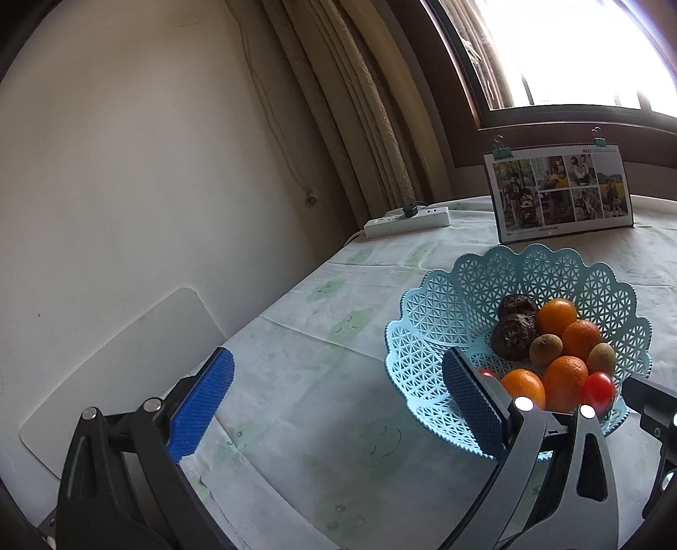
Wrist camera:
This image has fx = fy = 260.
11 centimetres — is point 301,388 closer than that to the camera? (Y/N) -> N.
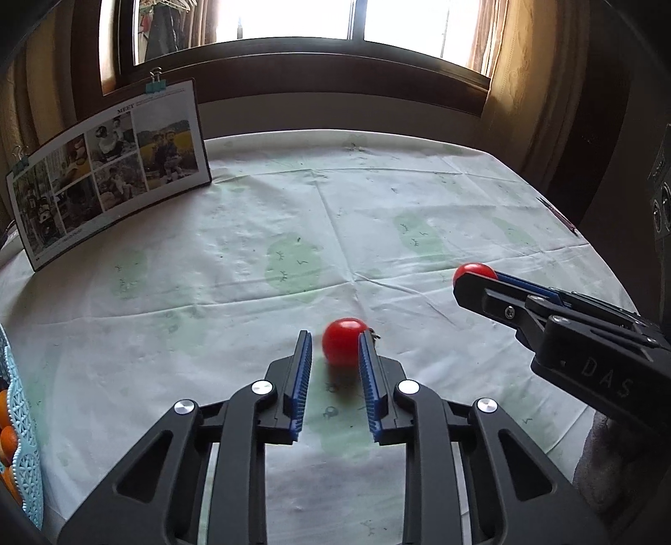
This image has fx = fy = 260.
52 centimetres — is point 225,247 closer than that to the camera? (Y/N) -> Y.
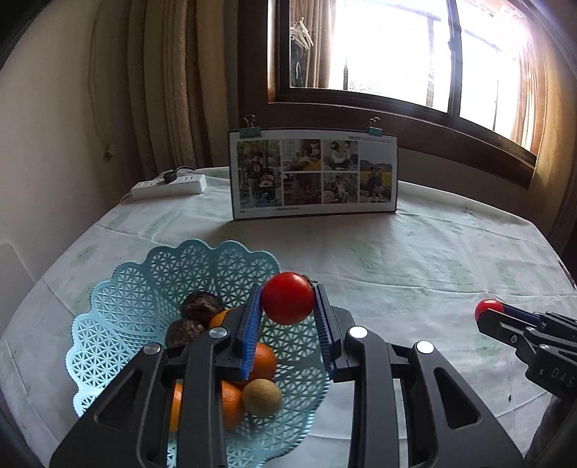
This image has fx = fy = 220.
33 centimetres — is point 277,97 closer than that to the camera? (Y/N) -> N.
